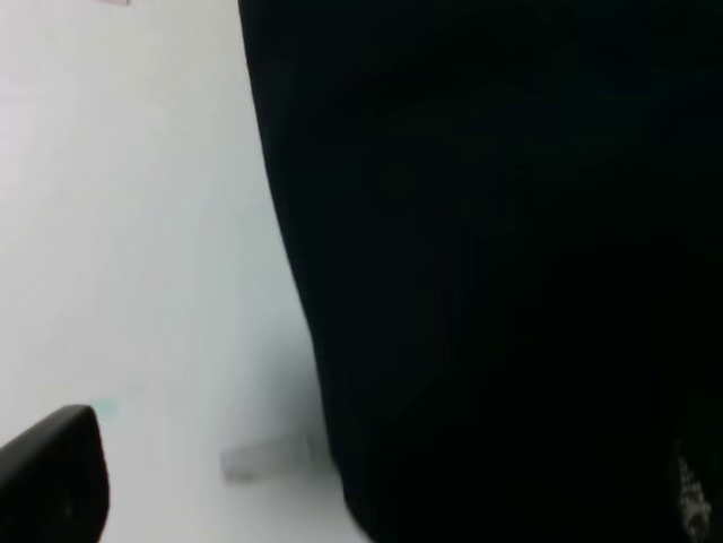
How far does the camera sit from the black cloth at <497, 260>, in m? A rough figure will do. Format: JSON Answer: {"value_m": 0.21}
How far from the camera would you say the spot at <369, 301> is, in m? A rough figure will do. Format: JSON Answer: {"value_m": 0.21}
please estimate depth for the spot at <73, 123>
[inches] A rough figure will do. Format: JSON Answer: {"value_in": 8}
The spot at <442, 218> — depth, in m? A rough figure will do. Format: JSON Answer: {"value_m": 0.21}
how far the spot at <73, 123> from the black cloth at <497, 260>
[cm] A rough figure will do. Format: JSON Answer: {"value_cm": 13}
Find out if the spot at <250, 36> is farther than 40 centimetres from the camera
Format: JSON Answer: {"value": false}
